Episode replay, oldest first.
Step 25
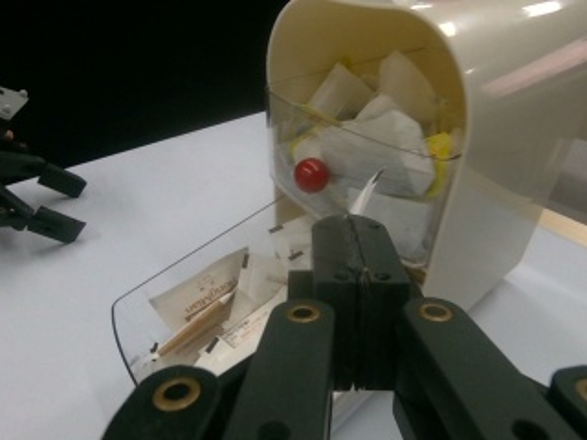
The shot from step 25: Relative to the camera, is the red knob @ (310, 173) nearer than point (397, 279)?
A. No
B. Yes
A. No
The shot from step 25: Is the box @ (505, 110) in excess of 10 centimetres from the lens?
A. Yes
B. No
A. Yes
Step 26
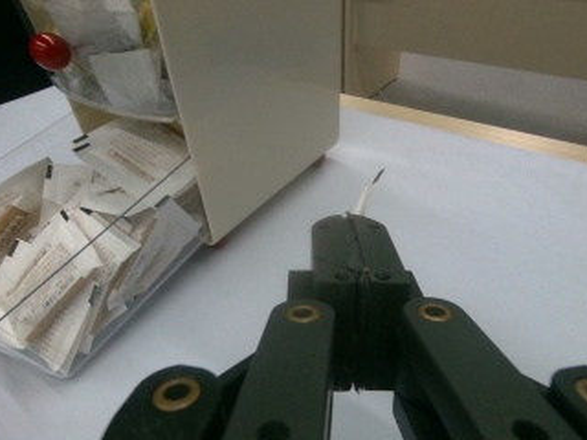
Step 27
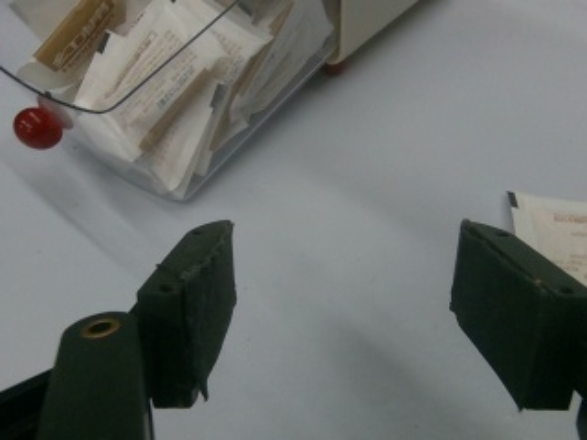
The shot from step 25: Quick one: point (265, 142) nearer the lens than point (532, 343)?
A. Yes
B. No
B. No
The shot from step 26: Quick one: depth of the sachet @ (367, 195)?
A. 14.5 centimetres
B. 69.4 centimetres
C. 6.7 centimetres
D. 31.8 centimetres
D. 31.8 centimetres
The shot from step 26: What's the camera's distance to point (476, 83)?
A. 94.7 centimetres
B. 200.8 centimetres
B. 200.8 centimetres
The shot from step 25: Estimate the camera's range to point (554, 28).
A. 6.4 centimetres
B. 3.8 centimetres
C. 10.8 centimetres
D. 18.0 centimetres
D. 18.0 centimetres
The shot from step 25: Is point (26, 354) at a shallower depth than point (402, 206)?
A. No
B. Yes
A. No
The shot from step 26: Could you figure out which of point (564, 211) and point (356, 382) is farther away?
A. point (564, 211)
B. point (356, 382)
A. point (564, 211)
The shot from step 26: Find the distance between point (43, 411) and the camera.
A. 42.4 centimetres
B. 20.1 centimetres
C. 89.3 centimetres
B. 20.1 centimetres
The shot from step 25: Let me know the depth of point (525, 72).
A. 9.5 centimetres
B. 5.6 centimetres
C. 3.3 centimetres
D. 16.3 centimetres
D. 16.3 centimetres
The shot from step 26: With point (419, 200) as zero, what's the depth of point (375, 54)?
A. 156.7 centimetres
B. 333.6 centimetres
A. 156.7 centimetres
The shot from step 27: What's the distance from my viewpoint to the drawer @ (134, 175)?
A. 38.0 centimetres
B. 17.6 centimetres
B. 17.6 centimetres
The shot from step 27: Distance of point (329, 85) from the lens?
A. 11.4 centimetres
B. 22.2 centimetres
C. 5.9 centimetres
B. 22.2 centimetres
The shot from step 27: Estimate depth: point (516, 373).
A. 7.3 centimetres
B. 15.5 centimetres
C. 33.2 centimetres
A. 7.3 centimetres
